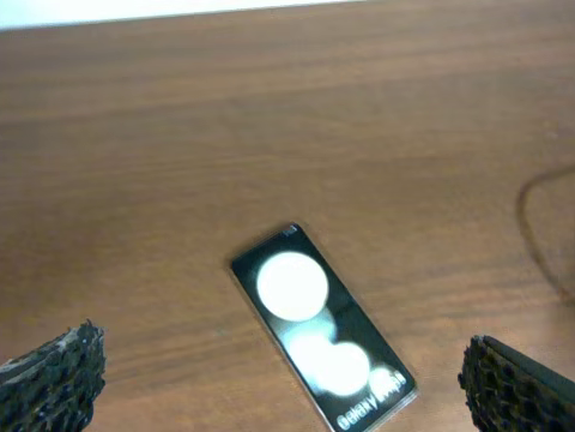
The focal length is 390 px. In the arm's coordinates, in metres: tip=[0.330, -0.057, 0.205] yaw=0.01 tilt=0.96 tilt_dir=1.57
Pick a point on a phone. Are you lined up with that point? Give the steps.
Phone: pixel (352, 372)
Spot straight below the gripper: (284, 405)
Offset right in the picture ≈ 0.052 m
Offset up in the picture ≈ 0.023 m
Picture right, in the arm's axes = (cos(yaw), sin(yaw)) = (cos(0.01), sin(0.01)) = (1.000, 0.010)
Picture up, in the arm's axes = (-sin(yaw), cos(yaw)) = (-0.010, 1.000)
Move = offset right · picture right + offset up · picture up = 0.052 · (1.000, 0.010) + 0.023 · (-0.010, 1.000) = (0.052, 0.024) m
Goal = tip + move = (0.330, -0.057) + (0.052, 0.024) = (0.382, -0.033) m
Length of the move = √(0.052² + 0.024²) = 0.057 m
Lined up (within 0.02 m)? 0.057 ≥ 0.02, so no
